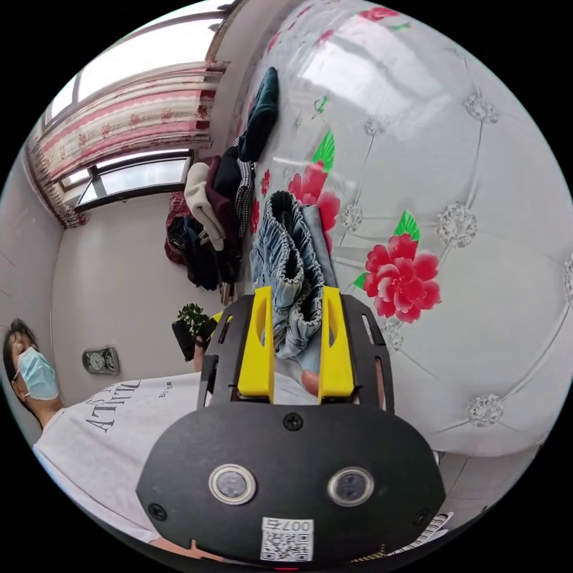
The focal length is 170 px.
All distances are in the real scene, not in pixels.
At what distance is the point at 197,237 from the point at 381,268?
0.68 metres

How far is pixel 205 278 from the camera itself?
757mm

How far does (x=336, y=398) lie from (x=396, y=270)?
0.12m

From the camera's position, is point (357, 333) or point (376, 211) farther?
point (376, 211)

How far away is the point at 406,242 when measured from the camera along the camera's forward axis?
11.0cm

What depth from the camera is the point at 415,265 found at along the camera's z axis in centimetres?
10.6

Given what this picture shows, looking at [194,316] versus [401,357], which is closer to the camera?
[401,357]

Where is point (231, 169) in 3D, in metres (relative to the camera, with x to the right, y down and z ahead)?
(-0.207, -0.461, 0.506)

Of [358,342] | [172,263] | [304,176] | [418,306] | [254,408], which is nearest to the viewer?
[254,408]

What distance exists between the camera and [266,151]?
372mm

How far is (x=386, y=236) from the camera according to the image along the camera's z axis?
0.416ft

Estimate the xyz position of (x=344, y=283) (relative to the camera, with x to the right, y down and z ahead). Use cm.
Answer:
(6.5, -1.1, 18.4)

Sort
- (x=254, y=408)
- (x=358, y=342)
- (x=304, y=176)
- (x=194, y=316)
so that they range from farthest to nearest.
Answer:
(x=194, y=316) → (x=304, y=176) → (x=358, y=342) → (x=254, y=408)

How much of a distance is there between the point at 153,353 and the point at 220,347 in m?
1.61

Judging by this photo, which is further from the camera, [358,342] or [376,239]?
[376,239]

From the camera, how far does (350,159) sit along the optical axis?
0.14 meters

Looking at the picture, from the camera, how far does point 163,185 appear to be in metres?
1.03

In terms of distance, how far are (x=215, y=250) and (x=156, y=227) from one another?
1335 mm

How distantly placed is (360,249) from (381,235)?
0.093 ft

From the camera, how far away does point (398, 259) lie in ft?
0.39

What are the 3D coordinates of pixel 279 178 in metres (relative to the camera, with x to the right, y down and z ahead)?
(-0.017, -0.247, 0.314)

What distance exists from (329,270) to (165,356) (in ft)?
5.17

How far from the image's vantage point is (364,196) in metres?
0.14
